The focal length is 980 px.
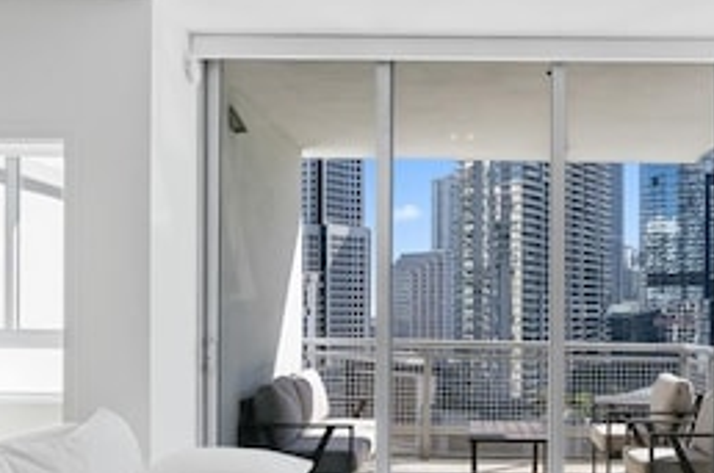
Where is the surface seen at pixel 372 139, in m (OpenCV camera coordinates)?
(0.10, -0.50, 5.30)

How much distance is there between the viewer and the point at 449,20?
4781 mm

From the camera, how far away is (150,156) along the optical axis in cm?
462

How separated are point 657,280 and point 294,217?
1.98 meters

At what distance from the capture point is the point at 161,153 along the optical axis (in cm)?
480

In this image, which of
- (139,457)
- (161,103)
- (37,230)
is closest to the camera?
(139,457)

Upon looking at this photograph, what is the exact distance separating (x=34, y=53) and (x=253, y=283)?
1.55 meters

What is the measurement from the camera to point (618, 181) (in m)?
5.19

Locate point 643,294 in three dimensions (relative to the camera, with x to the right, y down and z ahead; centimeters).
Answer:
(154, 31, 515)

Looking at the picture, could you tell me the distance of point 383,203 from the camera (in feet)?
17.2

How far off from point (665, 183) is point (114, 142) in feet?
9.13

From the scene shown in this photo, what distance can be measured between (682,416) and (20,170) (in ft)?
14.1

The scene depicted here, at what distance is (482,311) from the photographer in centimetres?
523

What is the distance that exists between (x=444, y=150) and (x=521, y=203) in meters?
0.50

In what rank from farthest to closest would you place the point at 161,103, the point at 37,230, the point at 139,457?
the point at 37,230, the point at 161,103, the point at 139,457

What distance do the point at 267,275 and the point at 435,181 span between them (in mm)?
1048

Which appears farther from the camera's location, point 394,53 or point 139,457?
point 394,53

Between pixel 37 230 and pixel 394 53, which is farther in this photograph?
pixel 37 230

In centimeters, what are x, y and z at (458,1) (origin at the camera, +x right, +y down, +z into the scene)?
(47, -104, 449)

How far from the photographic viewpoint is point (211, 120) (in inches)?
212

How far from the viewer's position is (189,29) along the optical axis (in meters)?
5.11

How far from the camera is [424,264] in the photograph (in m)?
5.24

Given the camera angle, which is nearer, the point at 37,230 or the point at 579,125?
the point at 579,125
